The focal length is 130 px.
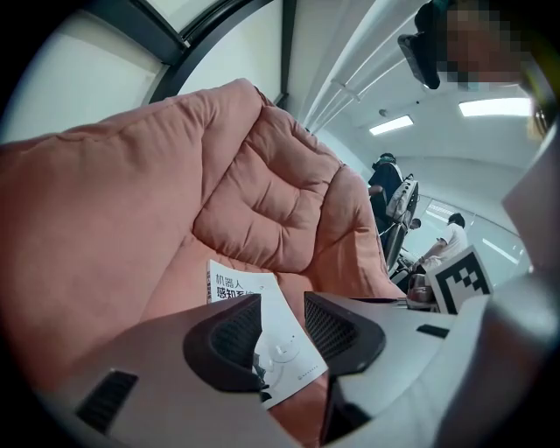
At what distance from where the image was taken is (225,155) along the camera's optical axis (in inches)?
10.73

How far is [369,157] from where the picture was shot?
342.6 cm

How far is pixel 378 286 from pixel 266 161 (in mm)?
438

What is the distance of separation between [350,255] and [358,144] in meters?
4.42

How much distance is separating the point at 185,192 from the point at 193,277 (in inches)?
5.24

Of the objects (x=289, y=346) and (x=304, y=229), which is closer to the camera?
(x=289, y=346)

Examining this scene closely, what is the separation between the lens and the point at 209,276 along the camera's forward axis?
0.20 m

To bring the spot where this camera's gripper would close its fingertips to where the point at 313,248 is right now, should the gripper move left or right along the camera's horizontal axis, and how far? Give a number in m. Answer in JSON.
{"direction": "right", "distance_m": 0.091}

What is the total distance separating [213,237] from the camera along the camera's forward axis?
0.888 feet

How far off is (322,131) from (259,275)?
13.396 ft

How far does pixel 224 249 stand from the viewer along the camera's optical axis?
0.961 feet

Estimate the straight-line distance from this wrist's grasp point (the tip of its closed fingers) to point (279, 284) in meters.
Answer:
0.24

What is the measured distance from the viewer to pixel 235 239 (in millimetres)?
303

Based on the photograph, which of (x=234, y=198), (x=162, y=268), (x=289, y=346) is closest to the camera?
(x=162, y=268)

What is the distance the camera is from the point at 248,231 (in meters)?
0.33

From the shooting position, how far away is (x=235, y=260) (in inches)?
12.58

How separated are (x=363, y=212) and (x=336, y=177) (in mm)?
184

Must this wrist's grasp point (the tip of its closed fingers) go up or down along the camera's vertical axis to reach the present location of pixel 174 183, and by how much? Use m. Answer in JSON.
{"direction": "up", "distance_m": 0.111}

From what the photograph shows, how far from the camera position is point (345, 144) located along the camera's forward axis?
329.1cm

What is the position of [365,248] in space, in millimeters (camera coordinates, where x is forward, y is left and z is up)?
(327, -230, -67)

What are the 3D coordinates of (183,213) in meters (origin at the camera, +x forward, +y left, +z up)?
(0.178, 0.154, 0.019)

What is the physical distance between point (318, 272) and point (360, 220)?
0.698 ft

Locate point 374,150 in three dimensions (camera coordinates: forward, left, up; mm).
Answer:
(3321, -2886, 2355)

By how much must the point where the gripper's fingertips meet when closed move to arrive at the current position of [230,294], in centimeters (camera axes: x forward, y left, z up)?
(10.1, 10.0, -7.1)

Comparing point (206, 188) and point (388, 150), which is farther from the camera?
point (388, 150)

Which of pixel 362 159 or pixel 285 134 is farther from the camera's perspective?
pixel 362 159

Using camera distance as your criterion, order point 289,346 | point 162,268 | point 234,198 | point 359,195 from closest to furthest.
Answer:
1. point 162,268
2. point 289,346
3. point 234,198
4. point 359,195
